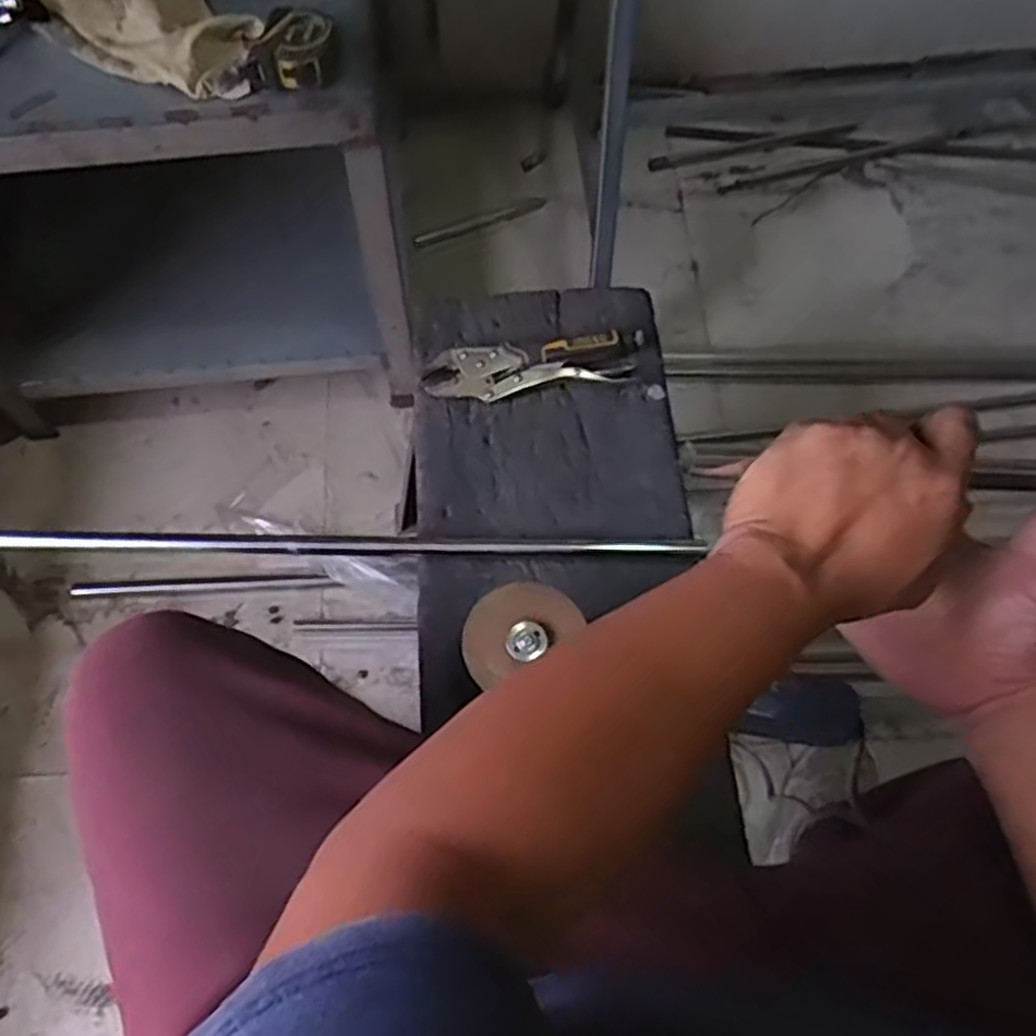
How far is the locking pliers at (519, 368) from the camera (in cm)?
81.2
